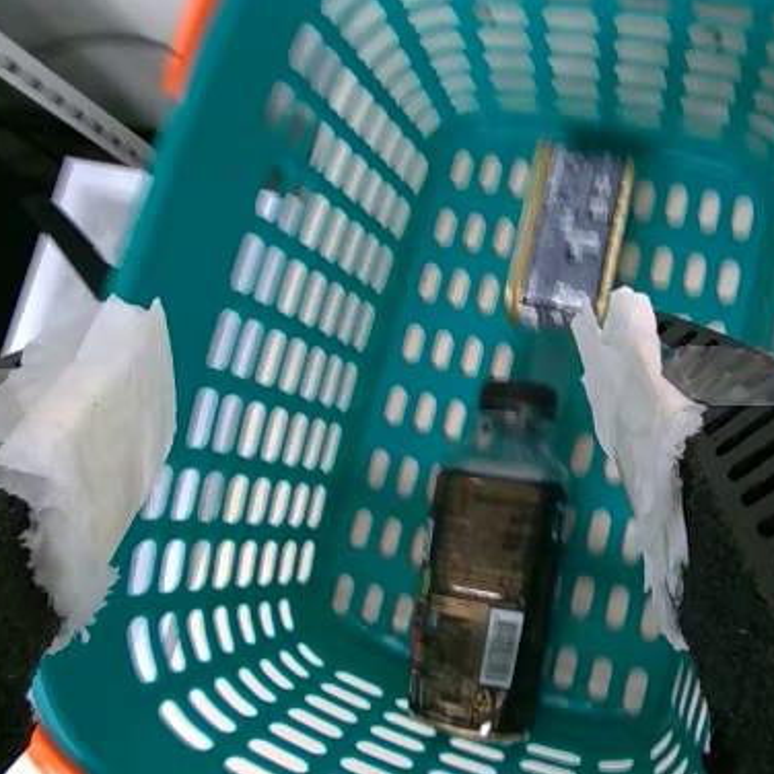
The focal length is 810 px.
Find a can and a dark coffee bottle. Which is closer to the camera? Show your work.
Can: pixel (569, 231), depth ≈ 41.8 cm
Dark coffee bottle: pixel (486, 575), depth ≈ 36.7 cm
Depths: 36.7 < 41.8
Answer: dark coffee bottle
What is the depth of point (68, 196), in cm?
70.7
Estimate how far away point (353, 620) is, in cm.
44.7
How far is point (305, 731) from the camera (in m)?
0.352
